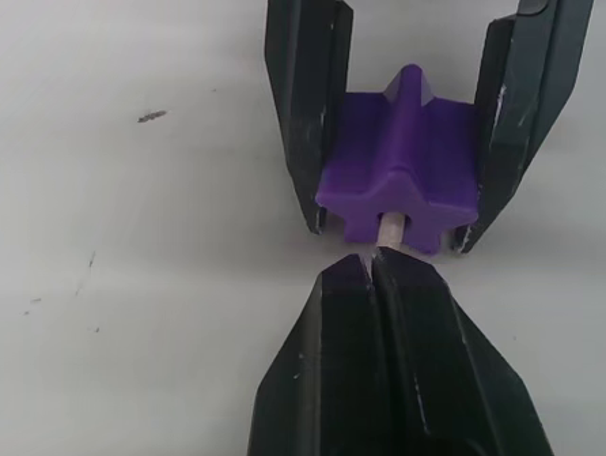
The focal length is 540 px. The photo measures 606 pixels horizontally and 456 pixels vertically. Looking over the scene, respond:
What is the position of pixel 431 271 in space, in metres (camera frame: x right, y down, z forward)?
(0.019, 0.006, 0.080)

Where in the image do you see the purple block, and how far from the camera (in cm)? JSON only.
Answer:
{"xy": [402, 173], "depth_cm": 10.4}

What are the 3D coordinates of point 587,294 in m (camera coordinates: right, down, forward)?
(0.064, 0.015, 0.118)

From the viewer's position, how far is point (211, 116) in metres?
0.153

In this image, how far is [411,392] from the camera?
60 millimetres

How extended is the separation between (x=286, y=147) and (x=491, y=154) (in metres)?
0.043

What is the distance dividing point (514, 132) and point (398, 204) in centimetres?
2.7

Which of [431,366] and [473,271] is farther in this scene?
[473,271]

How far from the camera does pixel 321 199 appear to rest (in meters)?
0.114

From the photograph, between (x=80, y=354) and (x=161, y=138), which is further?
(x=161, y=138)

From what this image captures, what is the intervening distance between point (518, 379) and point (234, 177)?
9.3cm

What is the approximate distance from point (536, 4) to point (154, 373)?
0.106 metres

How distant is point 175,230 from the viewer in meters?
0.132

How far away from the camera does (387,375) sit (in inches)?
2.55

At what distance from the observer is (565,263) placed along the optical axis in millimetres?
123

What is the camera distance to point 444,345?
0.065 metres

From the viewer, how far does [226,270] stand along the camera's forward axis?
0.126m
